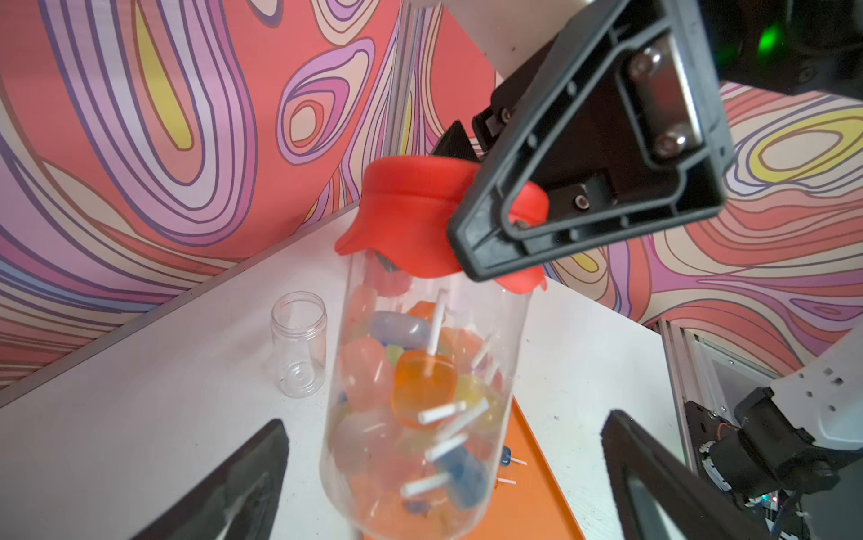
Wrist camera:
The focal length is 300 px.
Operator: How far must I translate sideways so my jaws align with the lid in inches? Just the number. Count right as positive.
Robot: -0.2
Operator: what's the in-plane offset to the jar at pixel column 429, row 334 from the tool tip's line
Measure in inches. Just the number. Positive means right and up.
Robot: (+0.0, +1.2)
Operator: Tell me the along-axis distance from the gripper's tips to the jar at pixel column 429, row 334. Measure in inches. Just the number.
Robot: 0.3
